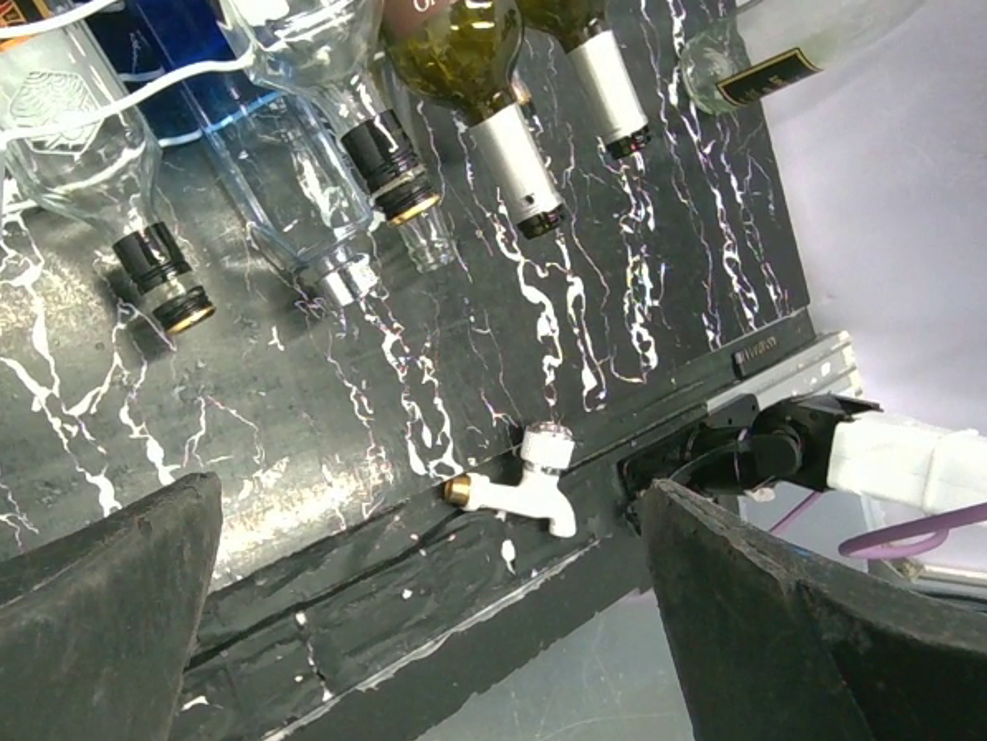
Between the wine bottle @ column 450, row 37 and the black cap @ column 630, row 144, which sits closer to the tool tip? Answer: the wine bottle
